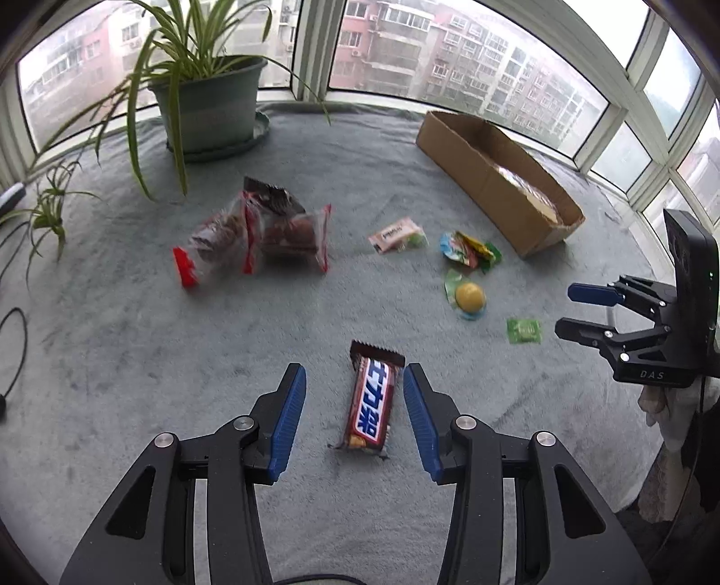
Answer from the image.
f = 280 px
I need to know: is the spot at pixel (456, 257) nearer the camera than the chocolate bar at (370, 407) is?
No
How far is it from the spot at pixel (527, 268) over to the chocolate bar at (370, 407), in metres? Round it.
0.26m
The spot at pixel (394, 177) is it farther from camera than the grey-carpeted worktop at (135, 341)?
Yes
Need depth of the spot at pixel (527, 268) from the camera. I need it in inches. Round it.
11in
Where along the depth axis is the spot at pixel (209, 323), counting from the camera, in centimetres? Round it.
19cm
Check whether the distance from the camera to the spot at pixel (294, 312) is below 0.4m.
Yes
